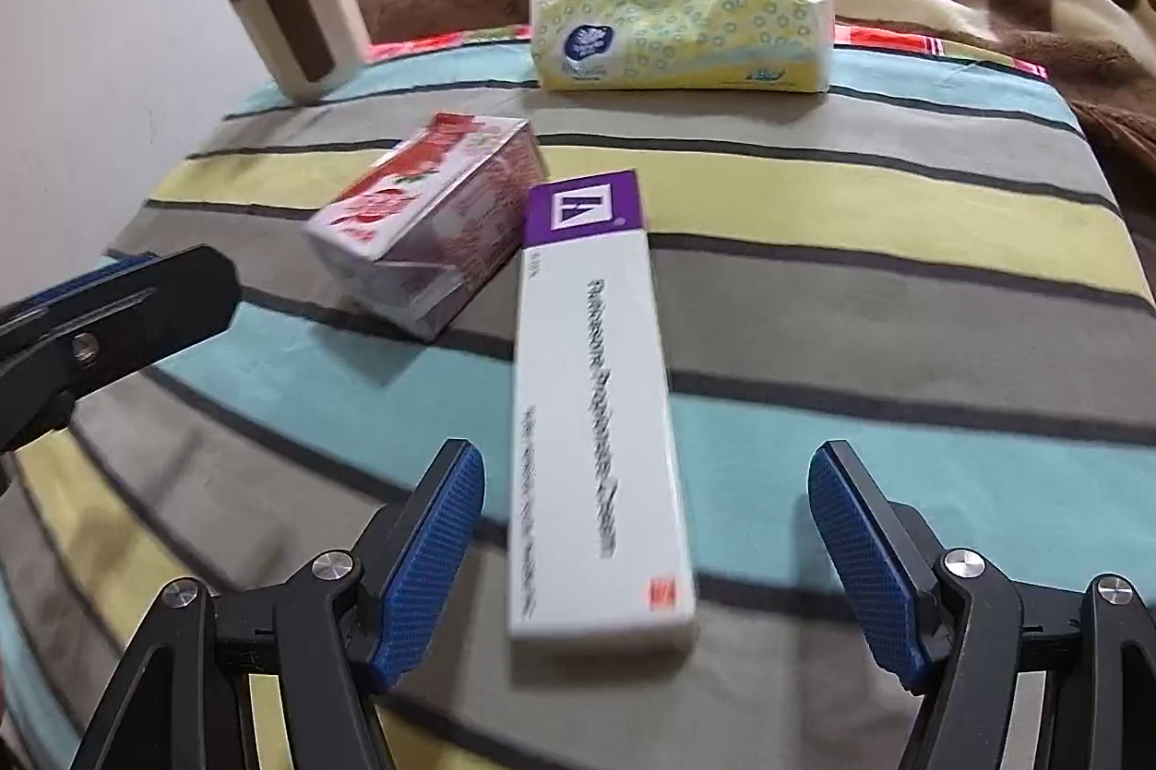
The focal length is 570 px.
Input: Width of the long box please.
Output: I'd put it at 3.5 centimetres.
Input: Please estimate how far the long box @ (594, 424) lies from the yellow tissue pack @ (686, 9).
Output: Straight line: 18.7 centimetres.
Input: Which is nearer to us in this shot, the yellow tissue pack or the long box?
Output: Looks like the long box.
